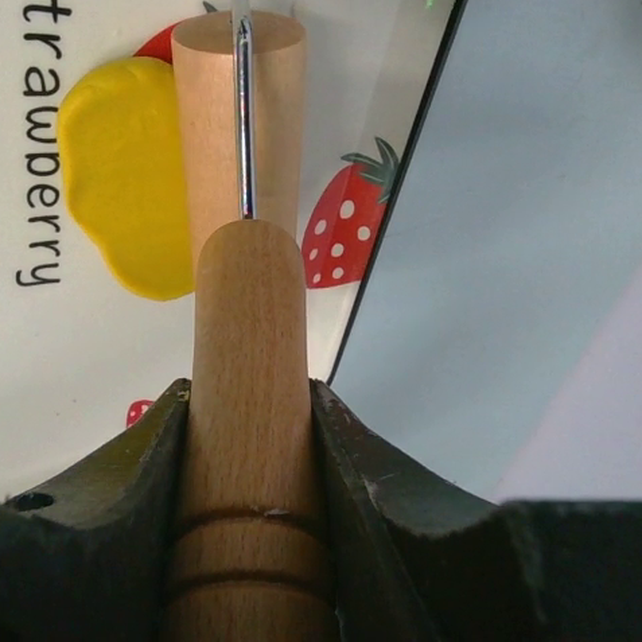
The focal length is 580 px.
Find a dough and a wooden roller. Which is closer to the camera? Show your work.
Dough: pixel (117, 124), depth ≈ 19.1 cm
Wooden roller: pixel (248, 574), depth ≈ 9.0 cm
Compare the depths: 9.0 < 19.1
Answer: wooden roller
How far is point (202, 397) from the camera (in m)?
0.118
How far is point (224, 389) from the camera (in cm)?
11.6
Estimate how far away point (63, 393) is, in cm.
25.3
